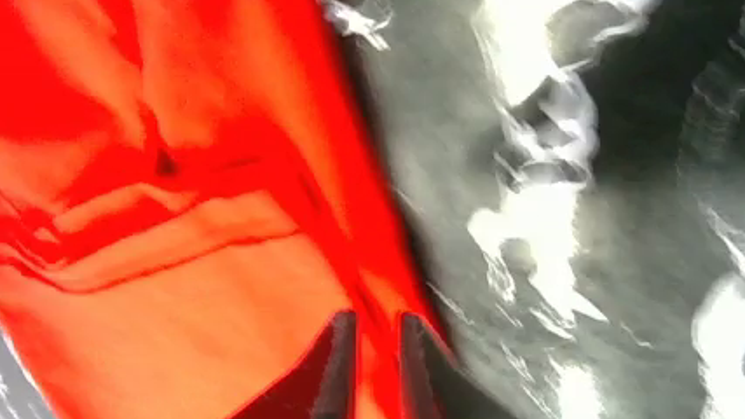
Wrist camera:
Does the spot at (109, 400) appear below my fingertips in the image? yes
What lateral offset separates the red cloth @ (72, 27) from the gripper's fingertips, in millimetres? 82 left
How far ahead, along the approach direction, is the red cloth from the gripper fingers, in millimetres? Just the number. 81
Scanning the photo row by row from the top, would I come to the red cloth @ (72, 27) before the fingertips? yes
